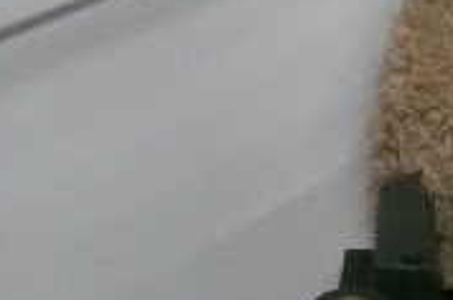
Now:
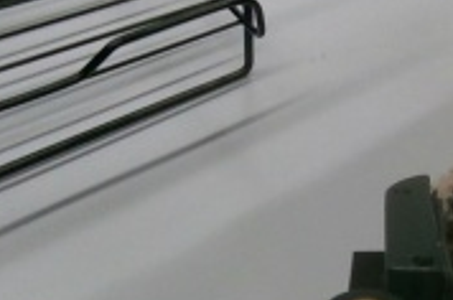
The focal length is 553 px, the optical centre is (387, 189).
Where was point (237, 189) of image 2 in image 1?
[332, 5]
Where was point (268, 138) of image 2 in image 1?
out of view
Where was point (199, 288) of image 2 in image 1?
[282, 156]
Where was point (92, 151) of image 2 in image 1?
out of view
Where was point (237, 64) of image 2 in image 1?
out of view
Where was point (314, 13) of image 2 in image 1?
out of view
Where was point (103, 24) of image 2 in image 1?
out of view
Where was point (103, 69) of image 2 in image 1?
out of view
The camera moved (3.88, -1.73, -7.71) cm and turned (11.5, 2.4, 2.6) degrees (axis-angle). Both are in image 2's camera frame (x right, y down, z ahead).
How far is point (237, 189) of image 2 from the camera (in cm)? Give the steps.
In image 1: (332, 5)
Lens distortion: small
With the camera's turn undone = (332, 5) rotated by (-11.5, -2.4, -2.6) degrees = (306, 124)
Shift in x = 306 − 237 = 69 px
Pixels from centre = 306 − 387 = -81 px
Depth = (focal length × move right − pixels from centre × move ahead) / shift = (553 × 3.88 − (-81) × (-7.71)) / 69 = (2145.64 − 624.51) / 69 = 1521.13 / 69 = 22.0 cm
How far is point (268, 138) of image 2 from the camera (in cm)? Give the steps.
In image 1: out of view, so can't triangulate
Estimated depth ≈ 24.0 cm
